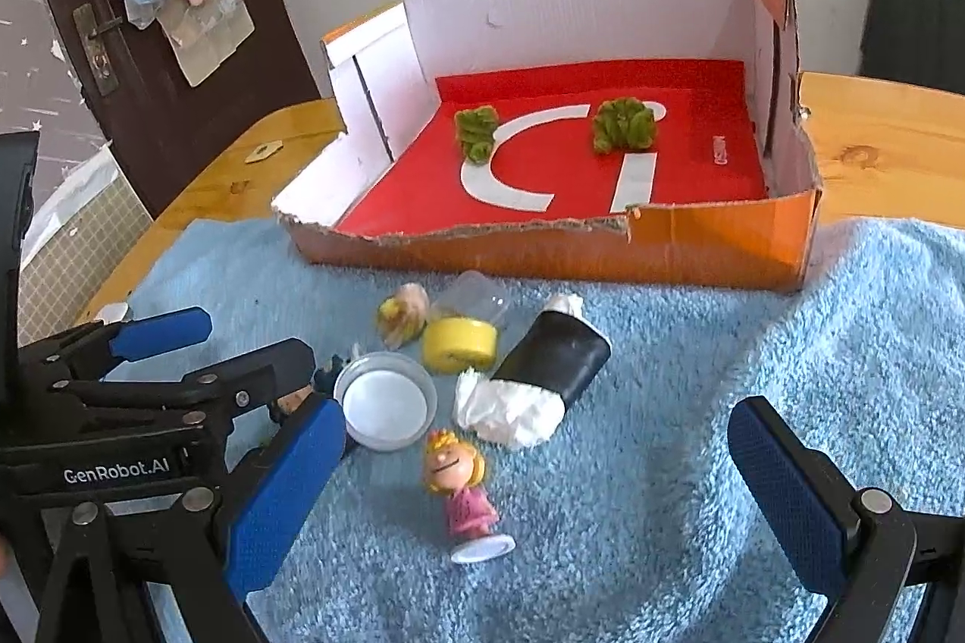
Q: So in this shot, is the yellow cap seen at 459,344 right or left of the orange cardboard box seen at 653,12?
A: Left
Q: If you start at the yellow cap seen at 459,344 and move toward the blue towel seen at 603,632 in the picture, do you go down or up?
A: Down
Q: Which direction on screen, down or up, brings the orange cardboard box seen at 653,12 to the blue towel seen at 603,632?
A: Down
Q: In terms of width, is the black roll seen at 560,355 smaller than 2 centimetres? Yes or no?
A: No
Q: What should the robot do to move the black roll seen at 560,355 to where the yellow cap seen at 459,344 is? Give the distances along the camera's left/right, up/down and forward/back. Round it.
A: 4 centimetres left; 0 centimetres up; 0 centimetres forward
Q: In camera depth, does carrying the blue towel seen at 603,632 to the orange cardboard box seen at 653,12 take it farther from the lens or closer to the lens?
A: Farther
